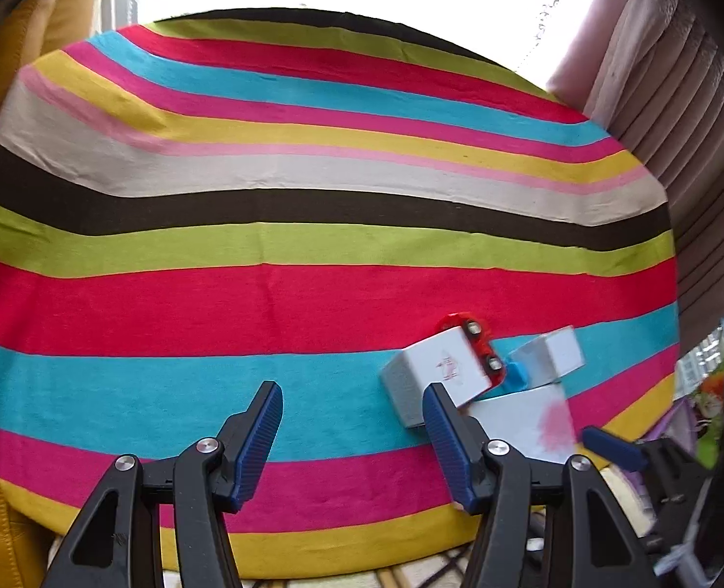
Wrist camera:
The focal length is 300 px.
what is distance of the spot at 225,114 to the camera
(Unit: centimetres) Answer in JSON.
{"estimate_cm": 28.6}
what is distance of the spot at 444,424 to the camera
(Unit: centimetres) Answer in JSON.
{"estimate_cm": 9.0}
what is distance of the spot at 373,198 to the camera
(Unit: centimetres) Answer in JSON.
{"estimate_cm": 26.8}
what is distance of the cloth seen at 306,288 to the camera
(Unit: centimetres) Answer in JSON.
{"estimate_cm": 20.1}
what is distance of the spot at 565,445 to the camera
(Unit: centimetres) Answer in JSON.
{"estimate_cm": 14.4}
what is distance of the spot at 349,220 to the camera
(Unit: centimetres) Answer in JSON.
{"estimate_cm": 24.4}
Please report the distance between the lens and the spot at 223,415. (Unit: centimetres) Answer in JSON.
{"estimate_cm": 14.6}
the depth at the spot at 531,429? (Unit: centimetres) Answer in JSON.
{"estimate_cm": 14.5}
